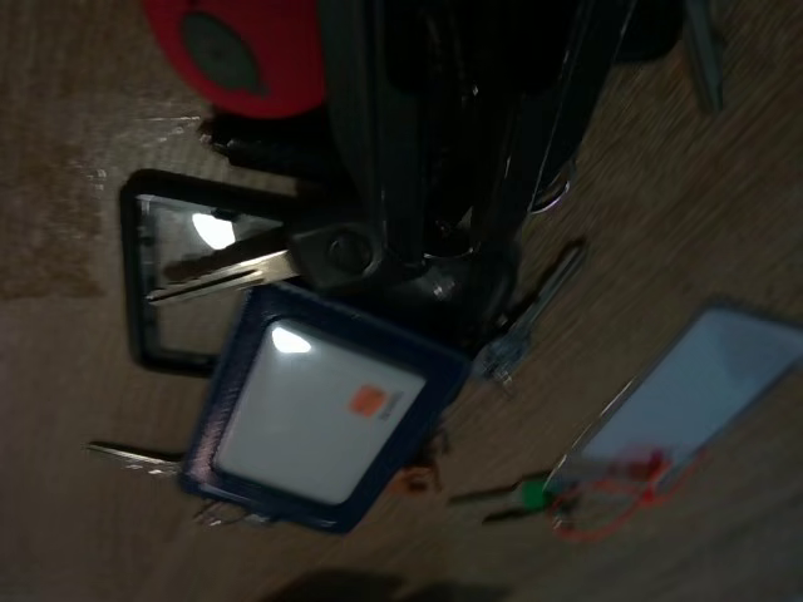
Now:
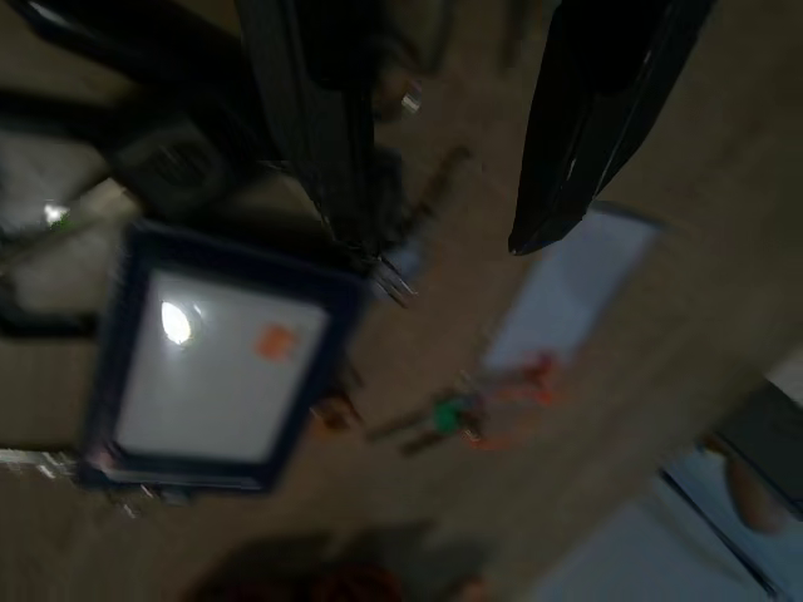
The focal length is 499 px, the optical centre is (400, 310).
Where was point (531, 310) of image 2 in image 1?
[647, 405]
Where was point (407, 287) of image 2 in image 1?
[511, 365]
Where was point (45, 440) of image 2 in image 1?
[162, 445]
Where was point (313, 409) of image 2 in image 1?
[401, 472]
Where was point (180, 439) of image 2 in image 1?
[270, 471]
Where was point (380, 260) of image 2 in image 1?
[487, 336]
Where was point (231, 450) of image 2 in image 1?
[315, 490]
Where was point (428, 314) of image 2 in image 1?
[530, 393]
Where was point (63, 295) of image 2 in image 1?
[194, 329]
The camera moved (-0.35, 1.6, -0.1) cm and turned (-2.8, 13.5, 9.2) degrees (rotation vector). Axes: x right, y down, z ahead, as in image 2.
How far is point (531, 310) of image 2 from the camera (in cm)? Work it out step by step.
In image 1: (647, 405)
Lens distortion: small
Without the rotation = (647, 405) rotated by (2.8, -13.5, -9.2) degrees = (522, 345)
Disparity in y = 345 − 310 = 35 px
Pixels from centre = 345 − 310 = 35 px
Depth = (focal length × move down − pixels from centre × move ahead) / disparity = (499 × 1.6 − 35 × (-0.1)) / 35 = (798.4 − (-3.5)) / 35 = 801.9 / 35 = 22.9 cm
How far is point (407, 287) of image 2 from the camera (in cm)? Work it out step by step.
In image 1: (511, 365)
Lens distortion: small
Without the rotation = (511, 365) rotated by (2.8, -13.5, -9.2) degrees = (397, 331)
Disparity in y = 331 − 287 = 44 px
Pixels from centre = 331 − 310 = 21 px
Depth = (focal length × move down − pixels from centre × move ahead) / disparity = (499 × 1.6 − 21 × (-0.1)) / 44 = (798.4 − (-2.1)) / 44 = 800.5 / 44 = 18.2 cm
